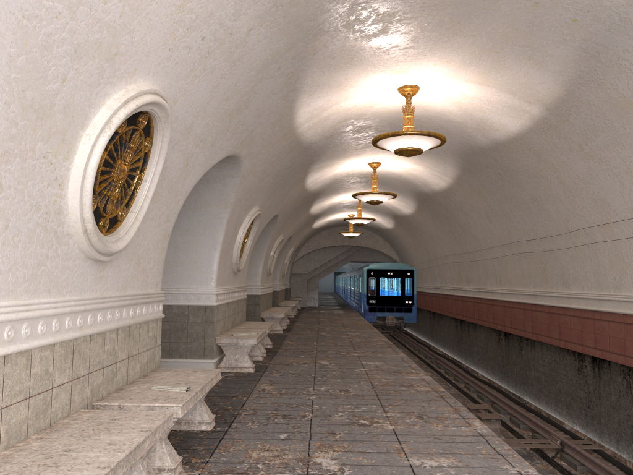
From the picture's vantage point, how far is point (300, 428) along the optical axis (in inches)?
198

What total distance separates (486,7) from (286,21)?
79.8 inches

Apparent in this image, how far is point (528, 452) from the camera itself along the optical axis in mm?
8129

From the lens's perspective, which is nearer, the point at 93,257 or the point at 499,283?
the point at 93,257

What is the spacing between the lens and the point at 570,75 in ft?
19.5

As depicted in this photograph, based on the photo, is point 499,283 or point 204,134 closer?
point 204,134

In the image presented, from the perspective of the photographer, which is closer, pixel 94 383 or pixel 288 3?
pixel 94 383

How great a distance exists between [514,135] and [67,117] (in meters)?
6.72

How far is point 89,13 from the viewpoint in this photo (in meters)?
2.68

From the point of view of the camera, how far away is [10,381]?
8.96 ft

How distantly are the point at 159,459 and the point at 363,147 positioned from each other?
803 cm

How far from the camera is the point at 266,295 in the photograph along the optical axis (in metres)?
15.5

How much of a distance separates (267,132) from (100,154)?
12.8 ft

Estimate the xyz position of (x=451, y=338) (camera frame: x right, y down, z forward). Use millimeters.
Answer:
(4273, 3178, 17342)

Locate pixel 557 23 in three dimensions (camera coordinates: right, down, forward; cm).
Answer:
(230, -204, 524)

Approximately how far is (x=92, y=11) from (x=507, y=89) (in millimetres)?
5563

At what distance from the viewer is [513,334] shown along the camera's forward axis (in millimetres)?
11780

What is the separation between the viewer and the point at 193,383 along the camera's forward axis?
4.48 m

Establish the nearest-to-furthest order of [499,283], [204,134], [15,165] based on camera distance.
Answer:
[15,165], [204,134], [499,283]

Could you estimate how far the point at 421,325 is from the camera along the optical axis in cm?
2259

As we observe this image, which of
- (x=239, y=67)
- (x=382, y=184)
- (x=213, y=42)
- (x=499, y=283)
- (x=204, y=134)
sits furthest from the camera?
(x=382, y=184)

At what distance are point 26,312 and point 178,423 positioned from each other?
2446 mm

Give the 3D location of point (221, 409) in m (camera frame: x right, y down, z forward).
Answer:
(-0.99, 1.79, 5.71)
